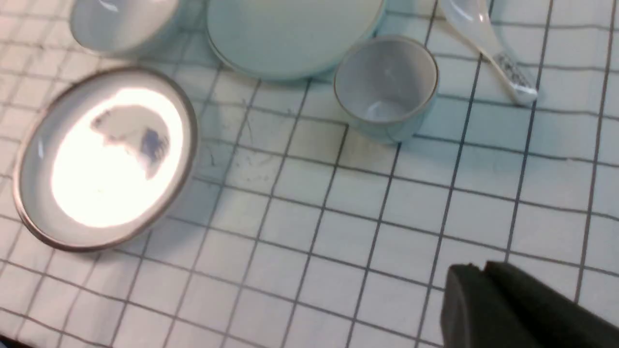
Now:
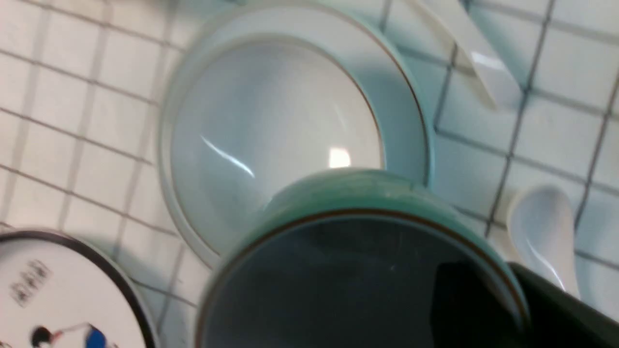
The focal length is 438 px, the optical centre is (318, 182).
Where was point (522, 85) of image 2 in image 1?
out of view
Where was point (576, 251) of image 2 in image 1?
[493, 22]
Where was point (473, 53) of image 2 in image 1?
out of view
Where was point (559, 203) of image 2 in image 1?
out of view
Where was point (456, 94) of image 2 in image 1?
out of view
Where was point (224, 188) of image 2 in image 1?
[248, 22]
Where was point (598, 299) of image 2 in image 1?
[515, 49]
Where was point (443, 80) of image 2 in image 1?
out of view
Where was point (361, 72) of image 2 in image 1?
out of view
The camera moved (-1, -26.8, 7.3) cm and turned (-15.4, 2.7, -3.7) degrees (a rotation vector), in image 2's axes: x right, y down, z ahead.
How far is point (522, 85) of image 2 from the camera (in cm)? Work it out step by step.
Match in image 1: out of view, so can't triangulate
Depth by eye ≈ 26.9 cm
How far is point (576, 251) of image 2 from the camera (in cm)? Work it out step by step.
Match in image 1: (493, 22)
Lens distortion: small
With the camera's turn undone = (493, 22) rotated by (15.4, -2.7, 3.7) degrees = (508, -111)
Parallax in y = -111 - 251 = -362 px
Pixels from centre = -111 - 182 = -293 px
Depth = (focal length · move down - pixels from centre · move ahead) / parallax = (438 · (-26.8) - (-293) · 7.3) / (-362) = (-11738.4 - (-2138.9)) / (-362) = -9599.5 / (-362) = 26.5 cm
